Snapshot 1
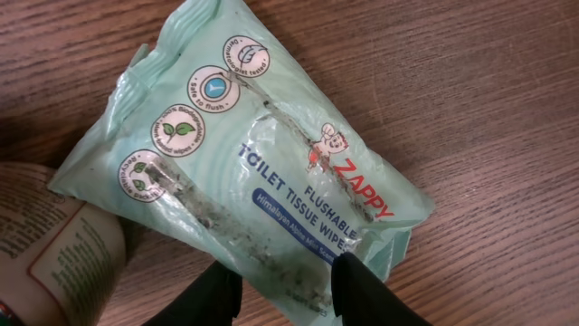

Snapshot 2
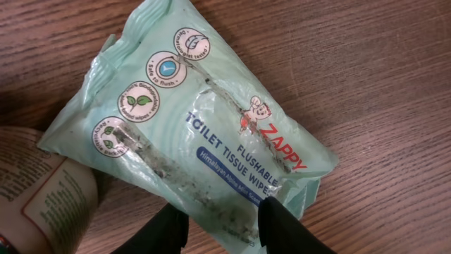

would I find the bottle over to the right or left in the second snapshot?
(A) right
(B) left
(B)
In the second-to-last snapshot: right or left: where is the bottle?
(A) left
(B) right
(A)
